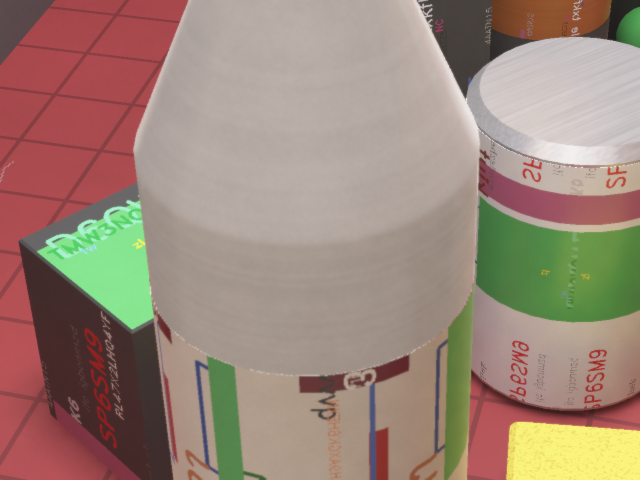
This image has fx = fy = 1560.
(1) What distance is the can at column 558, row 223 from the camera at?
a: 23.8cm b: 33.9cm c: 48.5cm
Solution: c: 48.5cm
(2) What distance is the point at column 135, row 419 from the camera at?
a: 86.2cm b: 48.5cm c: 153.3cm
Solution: b: 48.5cm
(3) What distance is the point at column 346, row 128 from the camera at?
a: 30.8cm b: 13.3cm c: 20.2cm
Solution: a: 30.8cm
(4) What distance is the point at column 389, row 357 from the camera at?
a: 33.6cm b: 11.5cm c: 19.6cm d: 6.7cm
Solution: a: 33.6cm
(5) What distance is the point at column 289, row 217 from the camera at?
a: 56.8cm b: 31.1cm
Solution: b: 31.1cm
